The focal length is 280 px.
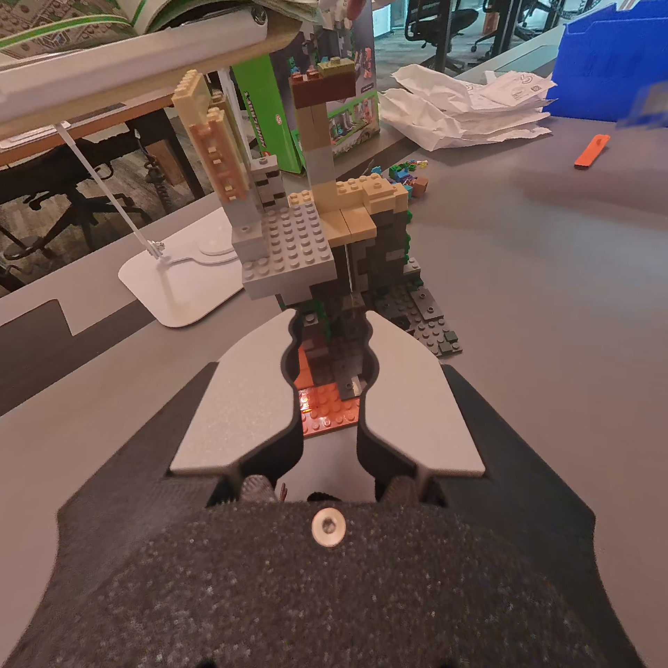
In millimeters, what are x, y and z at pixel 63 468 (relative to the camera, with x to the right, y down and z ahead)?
(-189, 94, 196)

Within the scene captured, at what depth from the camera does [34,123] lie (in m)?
0.183

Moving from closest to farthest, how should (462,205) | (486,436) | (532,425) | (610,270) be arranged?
(486,436) → (532,425) → (610,270) → (462,205)

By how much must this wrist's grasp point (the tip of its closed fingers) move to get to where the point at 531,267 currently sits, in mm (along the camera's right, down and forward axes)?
(178, -51, 108)

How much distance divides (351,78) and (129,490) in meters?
0.187

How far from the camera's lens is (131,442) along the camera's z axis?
6.6 centimetres

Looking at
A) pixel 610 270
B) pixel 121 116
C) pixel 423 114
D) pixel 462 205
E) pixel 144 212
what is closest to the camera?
pixel 610 270

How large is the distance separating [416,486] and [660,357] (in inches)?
9.33

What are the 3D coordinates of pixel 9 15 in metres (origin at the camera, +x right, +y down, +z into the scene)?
(-0.182, -0.178, 0.157)

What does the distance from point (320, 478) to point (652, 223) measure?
1.223 feet

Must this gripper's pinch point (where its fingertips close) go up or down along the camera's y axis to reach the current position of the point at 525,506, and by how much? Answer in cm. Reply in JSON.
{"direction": "down", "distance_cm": 4.4}

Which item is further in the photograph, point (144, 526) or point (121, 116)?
point (121, 116)

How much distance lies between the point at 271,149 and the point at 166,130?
1.218 m

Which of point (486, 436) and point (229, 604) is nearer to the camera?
point (229, 604)

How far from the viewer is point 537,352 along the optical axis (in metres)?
0.200

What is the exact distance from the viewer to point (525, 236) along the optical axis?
27.6 cm

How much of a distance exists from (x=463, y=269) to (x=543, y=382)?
120 millimetres

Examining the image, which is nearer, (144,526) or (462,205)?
(144,526)

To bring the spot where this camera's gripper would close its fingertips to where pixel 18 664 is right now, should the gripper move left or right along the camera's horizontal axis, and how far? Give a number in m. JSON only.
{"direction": "left", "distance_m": 0.041}

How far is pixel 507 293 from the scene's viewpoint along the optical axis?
23.6cm

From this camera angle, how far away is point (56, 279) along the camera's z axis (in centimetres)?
34.7

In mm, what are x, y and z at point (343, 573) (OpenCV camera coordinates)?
(1, 37, 44)

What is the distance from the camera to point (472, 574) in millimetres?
44

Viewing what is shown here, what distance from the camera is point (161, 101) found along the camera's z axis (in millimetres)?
1136

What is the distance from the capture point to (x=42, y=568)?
0.528 ft

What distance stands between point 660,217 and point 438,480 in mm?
380

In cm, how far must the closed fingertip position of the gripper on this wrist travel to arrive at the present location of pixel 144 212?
230.3
